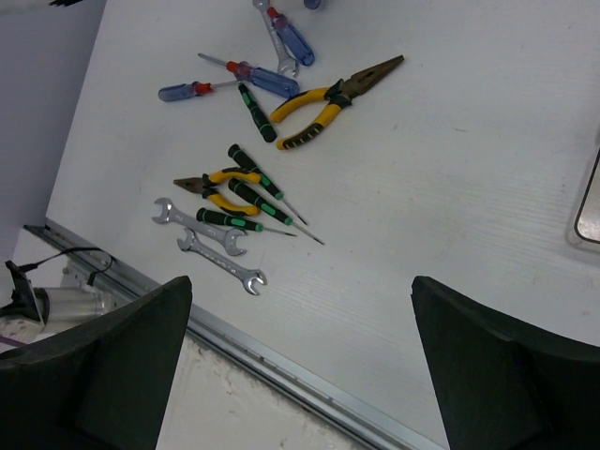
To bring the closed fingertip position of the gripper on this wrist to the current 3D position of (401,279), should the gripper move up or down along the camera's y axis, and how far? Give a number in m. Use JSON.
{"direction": "down", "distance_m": 0.026}

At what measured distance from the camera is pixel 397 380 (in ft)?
1.10

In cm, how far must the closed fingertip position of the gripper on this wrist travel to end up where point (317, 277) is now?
24.4

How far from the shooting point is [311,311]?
0.39 metres

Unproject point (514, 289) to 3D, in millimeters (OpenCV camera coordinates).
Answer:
(171, 50, 298)

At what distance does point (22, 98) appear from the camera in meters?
0.66

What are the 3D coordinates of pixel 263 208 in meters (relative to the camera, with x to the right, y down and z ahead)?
(-0.046, -0.022, 0.422)

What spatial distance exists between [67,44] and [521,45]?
76.2cm

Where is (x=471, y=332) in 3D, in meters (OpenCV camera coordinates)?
(0.044, 0.028, 0.097)

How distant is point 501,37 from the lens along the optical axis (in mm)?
327

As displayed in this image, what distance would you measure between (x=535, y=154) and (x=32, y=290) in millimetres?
595

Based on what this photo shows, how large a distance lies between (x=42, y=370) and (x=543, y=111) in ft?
1.19

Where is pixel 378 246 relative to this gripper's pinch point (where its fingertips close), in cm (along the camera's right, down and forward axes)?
(7.4, -0.5, 21.2)

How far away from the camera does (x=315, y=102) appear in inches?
16.46

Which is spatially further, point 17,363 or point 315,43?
point 315,43

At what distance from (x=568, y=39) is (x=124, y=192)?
58.7cm

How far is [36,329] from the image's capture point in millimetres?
477

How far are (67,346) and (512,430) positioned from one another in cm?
9.8

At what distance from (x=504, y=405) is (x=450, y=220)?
26.7 cm

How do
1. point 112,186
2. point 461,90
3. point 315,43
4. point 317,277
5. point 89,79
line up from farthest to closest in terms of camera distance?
1. point 89,79
2. point 112,186
3. point 315,43
4. point 317,277
5. point 461,90

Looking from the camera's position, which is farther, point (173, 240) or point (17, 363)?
point (173, 240)

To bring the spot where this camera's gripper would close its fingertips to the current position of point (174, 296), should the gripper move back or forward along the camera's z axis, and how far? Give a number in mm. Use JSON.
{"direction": "back", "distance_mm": 18}

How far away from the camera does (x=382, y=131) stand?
37.3 cm

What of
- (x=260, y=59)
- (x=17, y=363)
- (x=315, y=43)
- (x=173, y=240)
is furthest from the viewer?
(x=173, y=240)

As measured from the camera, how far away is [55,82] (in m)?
0.69

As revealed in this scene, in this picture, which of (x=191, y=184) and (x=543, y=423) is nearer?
(x=543, y=423)

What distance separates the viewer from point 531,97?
0.31 meters
